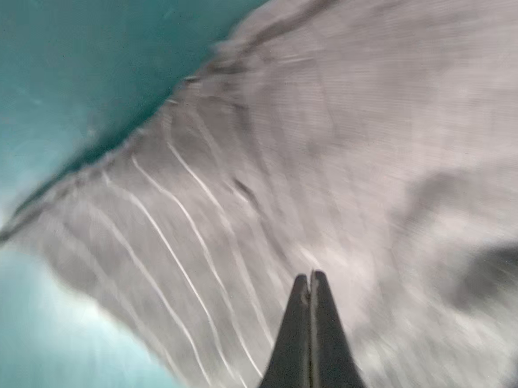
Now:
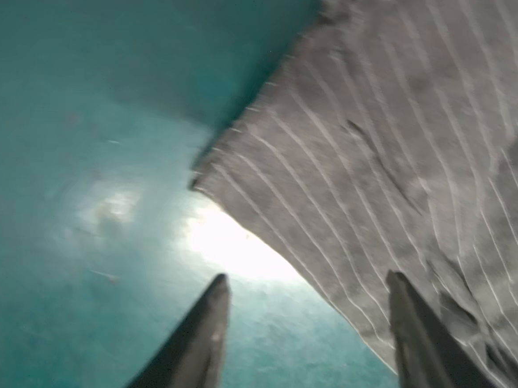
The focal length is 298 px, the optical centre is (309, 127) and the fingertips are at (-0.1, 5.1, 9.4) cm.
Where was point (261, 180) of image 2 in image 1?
[112, 238]
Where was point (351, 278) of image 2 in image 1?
[215, 358]
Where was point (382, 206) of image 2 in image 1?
[260, 273]
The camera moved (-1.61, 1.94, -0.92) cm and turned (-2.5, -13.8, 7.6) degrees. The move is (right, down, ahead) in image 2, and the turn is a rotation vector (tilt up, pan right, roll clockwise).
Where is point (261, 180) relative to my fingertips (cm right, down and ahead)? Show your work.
Same point in image 1: (112, 238)
Lens distortion: small
With the camera's turn undone = (112, 238) rotated by (2.5, 13.8, -7.6) degrees = (217, 230)
Disparity in y = 230 − 180 = 50 px
Pixels from centre = 230 − 127 = 103 px
Depth = (focal length × move down − pixels from centre × move ahead) / disparity = (298 × 1.94 − 103 × (-0.92)) / 50 = (578.12 − (-94.76)) / 50 = 672.88 / 50 = 13.5 cm
Right of the camera = (x − centre x) × depth / focal length = (261 − 309) × 13.5 / 298 = -2.2 cm
Down from the camera = (y − centre y) × depth / focal length = (180 − 127) × 13.5 / 298 = 2.4 cm
Offset = (right, down, depth) − fingertips = (-2.2, 2.4, 13.5) − (-0.1, 5.1, 9.4) = (-2.1, -2.7, 4.1) cm
Between the fingers? no
